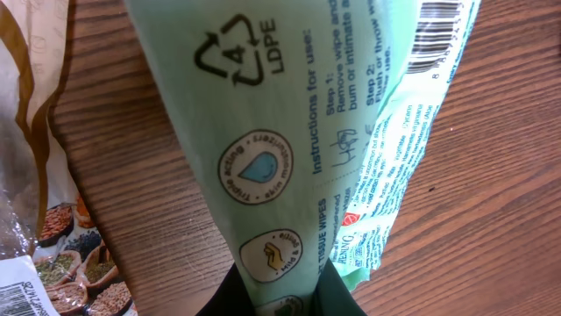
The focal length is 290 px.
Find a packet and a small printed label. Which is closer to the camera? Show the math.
Packet: pixel (61, 277), depth ≈ 10.9 cm
Small printed label: pixel (272, 253), depth ≈ 6.4 cm
Comparison: 6.4 < 10.9
Answer: small printed label
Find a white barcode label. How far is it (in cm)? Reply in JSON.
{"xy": [24, 298], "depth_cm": 10.4}
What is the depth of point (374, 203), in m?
0.119
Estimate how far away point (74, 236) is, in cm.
11.2
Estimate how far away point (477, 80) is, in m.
0.144
